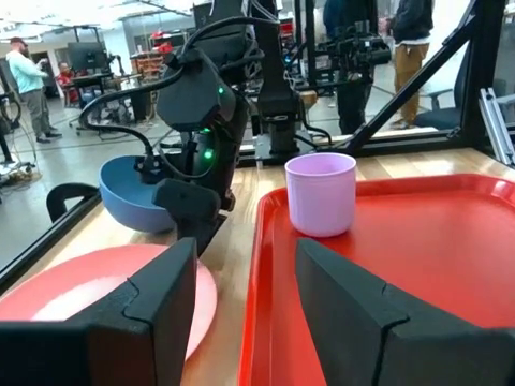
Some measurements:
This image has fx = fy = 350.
Q: Left or right: in which direction does the tray at (454,235) need to move to be horizontally centred, with the camera kept still?
A: left
Q: In the camera view, which way is the bowl at (142,210) from the tray at (454,235): left or right?
A: left
